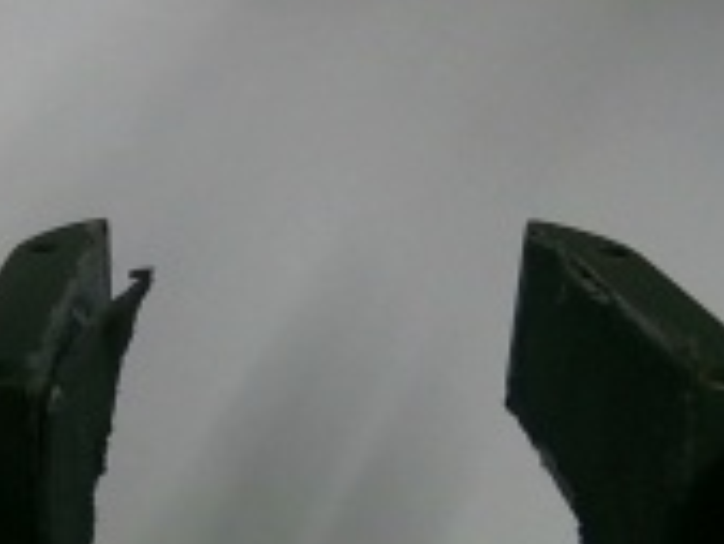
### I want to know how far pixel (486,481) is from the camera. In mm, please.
Around 183 millimeters

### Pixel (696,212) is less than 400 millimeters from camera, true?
Yes

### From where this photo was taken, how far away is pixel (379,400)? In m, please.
Around 0.187 meters

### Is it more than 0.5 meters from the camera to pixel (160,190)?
No

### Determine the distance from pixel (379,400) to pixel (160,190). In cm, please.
Around 6.7 centimeters

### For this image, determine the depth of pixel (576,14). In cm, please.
Around 25.5 centimeters

